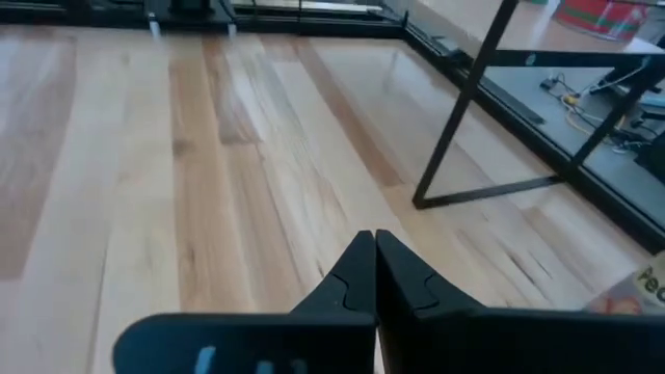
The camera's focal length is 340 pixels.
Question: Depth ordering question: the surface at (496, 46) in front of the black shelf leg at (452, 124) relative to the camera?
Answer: yes

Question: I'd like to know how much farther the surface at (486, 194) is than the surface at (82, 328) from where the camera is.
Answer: 143 mm

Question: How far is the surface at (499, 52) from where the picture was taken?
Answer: 206 mm

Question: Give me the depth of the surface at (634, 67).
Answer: 261 mm

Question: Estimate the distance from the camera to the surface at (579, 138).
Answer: 2279 mm

